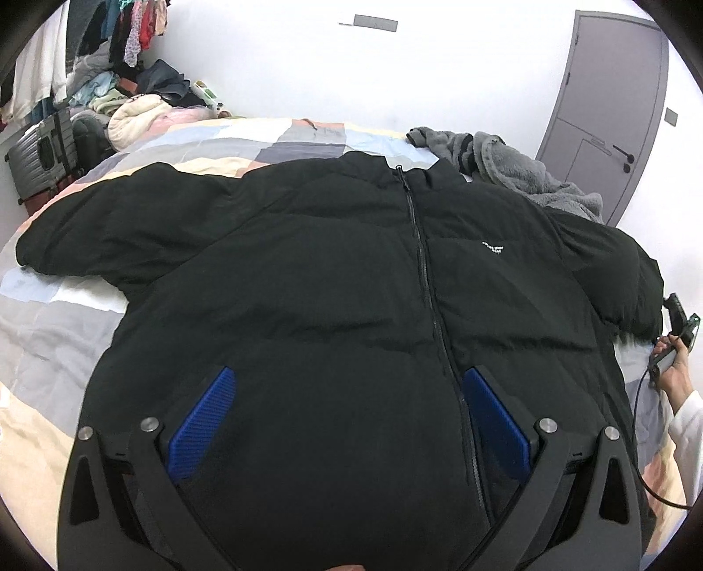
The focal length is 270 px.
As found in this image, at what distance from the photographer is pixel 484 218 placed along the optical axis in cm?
32.4

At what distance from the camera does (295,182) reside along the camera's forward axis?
1.071ft

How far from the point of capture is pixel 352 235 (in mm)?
278

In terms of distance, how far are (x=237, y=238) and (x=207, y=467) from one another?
20.8cm

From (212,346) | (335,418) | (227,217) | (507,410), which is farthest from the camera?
(227,217)

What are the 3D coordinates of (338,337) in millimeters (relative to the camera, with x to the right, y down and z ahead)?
(-8, 34, 190)

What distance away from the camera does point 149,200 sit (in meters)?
0.22

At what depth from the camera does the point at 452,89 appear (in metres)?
1.27

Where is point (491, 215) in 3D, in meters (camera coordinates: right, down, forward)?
(0.196, -0.103, 0.325)

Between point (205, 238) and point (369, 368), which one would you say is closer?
point (369, 368)

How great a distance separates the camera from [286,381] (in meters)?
0.16

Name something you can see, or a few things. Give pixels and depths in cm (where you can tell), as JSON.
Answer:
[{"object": "large black puffer jacket", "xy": [333, 281], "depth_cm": 22.7}, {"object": "patchwork bed", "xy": [57, 316]}, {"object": "grey door", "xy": [610, 105]}, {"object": "suitcase", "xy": [44, 149]}, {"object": "grey fleece garment", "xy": [514, 171], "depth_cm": 48.8}]

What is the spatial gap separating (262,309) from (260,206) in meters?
0.15

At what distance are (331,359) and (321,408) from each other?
37 millimetres

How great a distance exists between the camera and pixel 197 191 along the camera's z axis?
0.838 feet

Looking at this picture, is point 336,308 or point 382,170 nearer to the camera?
point 336,308

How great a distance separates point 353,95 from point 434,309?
5.479 ft

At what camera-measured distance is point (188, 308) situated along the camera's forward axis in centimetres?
18.8
